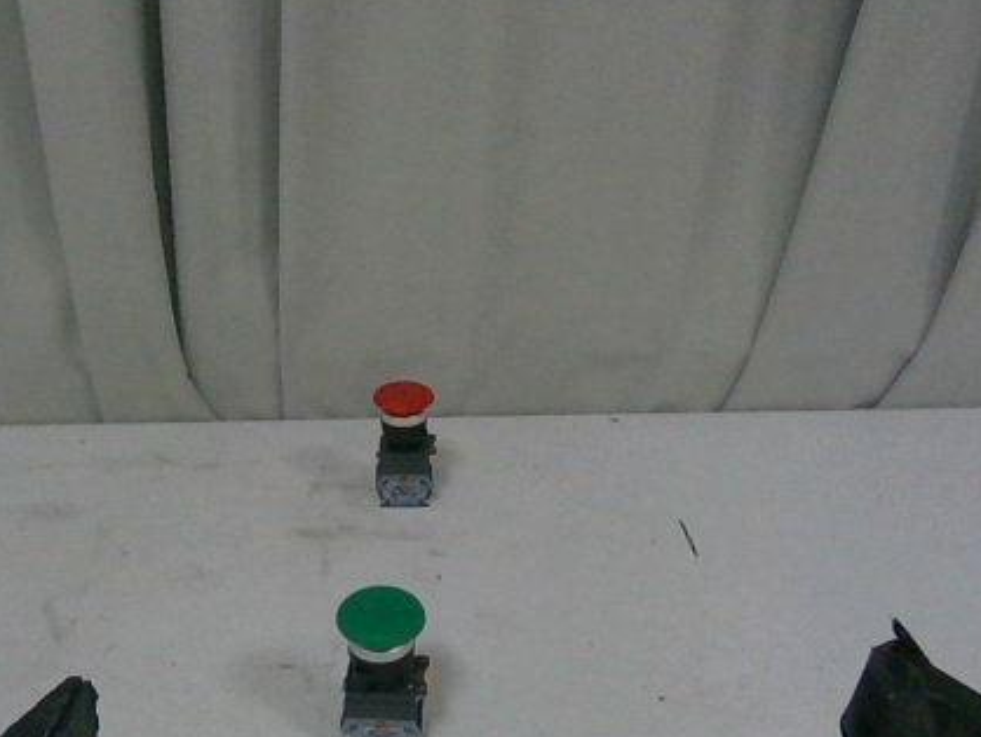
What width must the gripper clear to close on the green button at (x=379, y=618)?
3.8 centimetres
